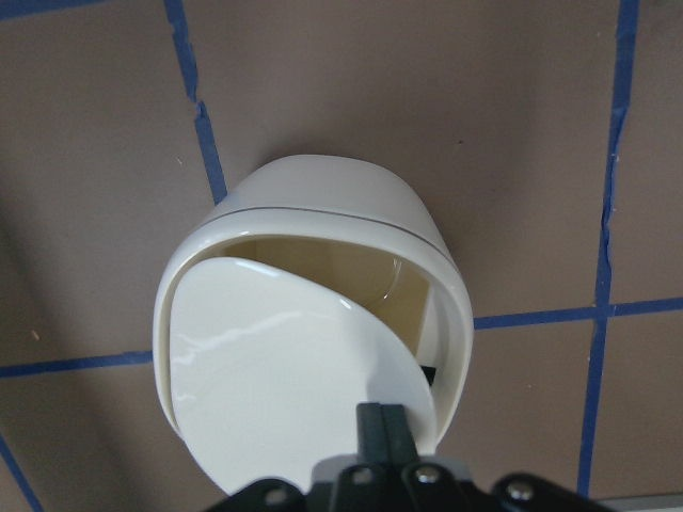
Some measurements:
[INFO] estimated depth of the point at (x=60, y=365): 37 cm
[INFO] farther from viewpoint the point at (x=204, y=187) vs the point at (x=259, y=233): the point at (x=204, y=187)
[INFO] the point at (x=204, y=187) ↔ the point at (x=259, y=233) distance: 15 cm
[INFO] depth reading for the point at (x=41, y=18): 27 cm
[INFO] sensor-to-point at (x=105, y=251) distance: 33 cm
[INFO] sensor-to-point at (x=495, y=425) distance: 38 cm
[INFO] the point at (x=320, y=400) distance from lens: 18 cm
